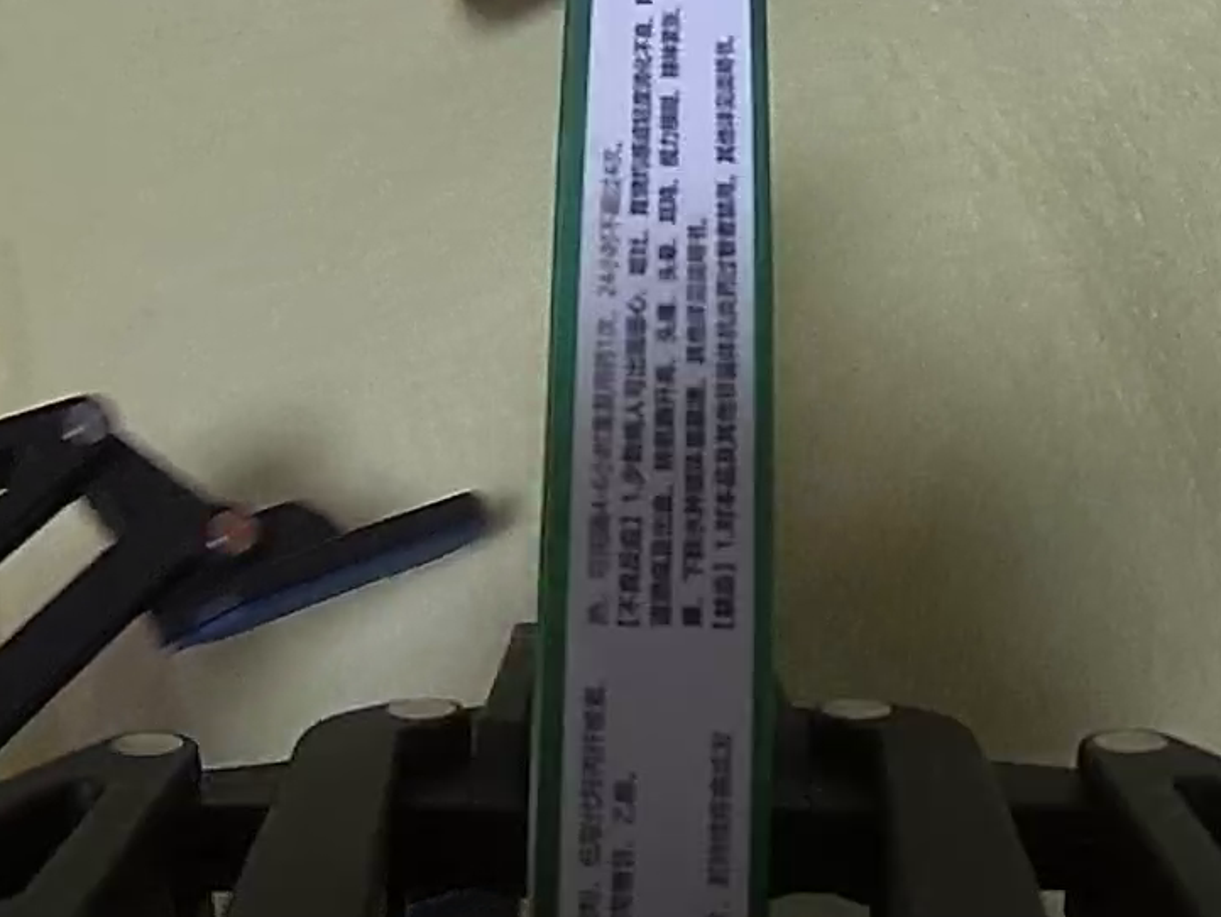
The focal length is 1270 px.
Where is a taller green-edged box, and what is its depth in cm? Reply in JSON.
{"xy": [655, 528], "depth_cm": 9.4}
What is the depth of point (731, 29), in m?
0.10
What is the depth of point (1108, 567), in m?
0.19
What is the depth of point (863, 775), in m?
0.09
